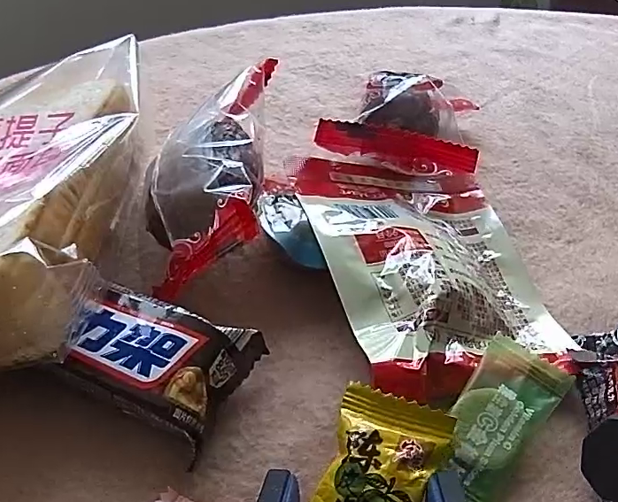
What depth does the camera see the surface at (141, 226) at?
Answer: 17.7 cm
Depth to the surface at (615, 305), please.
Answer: 16.9 cm
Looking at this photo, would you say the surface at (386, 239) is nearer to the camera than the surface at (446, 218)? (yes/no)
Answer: Yes
